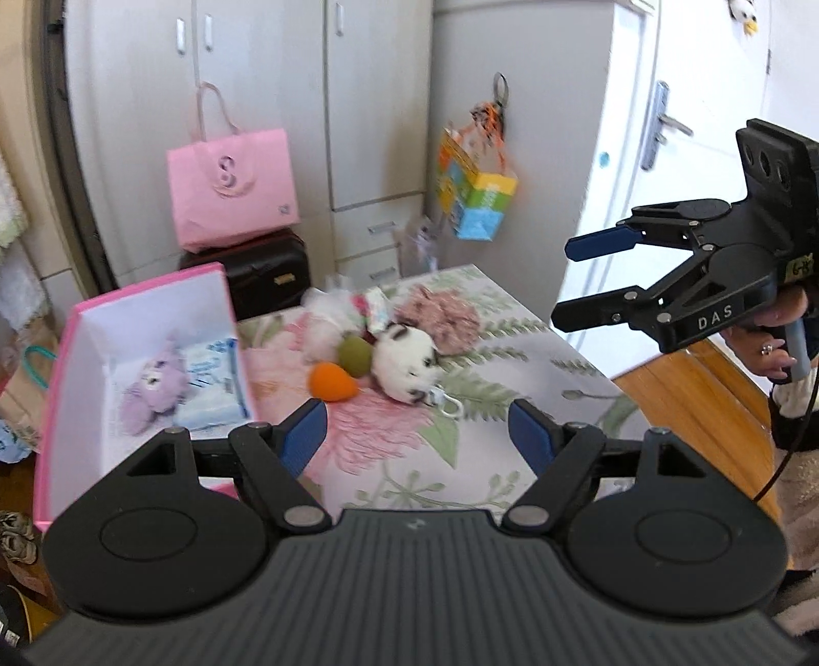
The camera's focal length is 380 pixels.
For a person standing opposite the camera and facing it, which side of the purple plush is the orange ball at pixel <331, 384> on from their point of view, left or right? Left.
If something is placed just left of the orange ball at pixel <331, 384> in the picture, is it on the side of the orange ball at pixel <331, 384> that faces the purple plush? Yes.
To slip past the black case at pixel <268, 269> without contact, should the gripper travel along the right or left part of the frame? Right.
To keep a napkin apart from the pink box at pixel <115, 331>, which side of the photo, left or right, should it be placed on? Right.
